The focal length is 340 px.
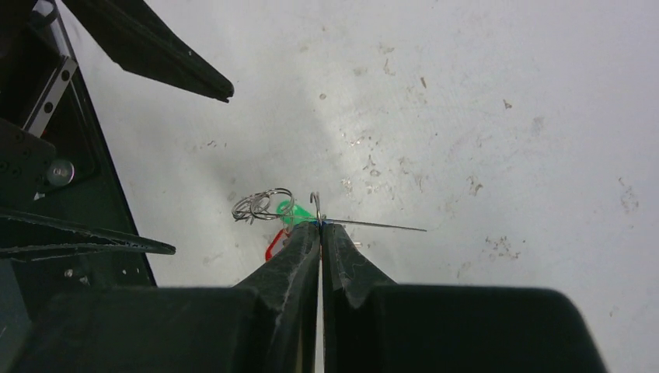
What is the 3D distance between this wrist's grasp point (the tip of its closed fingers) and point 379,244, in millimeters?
214

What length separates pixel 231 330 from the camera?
0.118 ft

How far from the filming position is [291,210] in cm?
35.7

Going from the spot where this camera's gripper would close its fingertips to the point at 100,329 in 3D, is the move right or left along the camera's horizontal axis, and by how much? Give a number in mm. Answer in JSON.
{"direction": "left", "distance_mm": 18}

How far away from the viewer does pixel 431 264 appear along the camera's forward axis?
1.144 ft

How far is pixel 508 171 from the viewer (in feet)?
1.161

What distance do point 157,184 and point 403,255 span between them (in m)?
0.273

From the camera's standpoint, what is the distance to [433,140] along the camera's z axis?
358 mm

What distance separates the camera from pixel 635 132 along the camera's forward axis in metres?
0.354

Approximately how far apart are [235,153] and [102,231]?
0.723ft

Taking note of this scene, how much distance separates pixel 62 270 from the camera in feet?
1.163

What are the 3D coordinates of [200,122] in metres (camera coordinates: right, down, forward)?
(-0.137, -0.069, 0.366)

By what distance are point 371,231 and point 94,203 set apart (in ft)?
0.979

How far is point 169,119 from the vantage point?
367 millimetres

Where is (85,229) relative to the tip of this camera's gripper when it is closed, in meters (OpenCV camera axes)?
(-0.101, 0.001, -0.005)

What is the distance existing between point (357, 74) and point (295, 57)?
0.232 feet

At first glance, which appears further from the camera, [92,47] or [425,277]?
[92,47]

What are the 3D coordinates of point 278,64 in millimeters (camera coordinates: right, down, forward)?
(-53, -133, 369)

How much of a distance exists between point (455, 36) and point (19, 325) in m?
0.559

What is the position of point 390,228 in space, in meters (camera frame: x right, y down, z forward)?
(0.066, 0.044, 0.352)

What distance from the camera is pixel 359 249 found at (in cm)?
35.2

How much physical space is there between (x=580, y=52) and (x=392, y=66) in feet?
0.671

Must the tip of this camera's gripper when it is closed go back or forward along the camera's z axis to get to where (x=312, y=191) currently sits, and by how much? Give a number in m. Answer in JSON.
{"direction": "forward", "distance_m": 0.208}

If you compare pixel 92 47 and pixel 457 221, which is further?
pixel 92 47
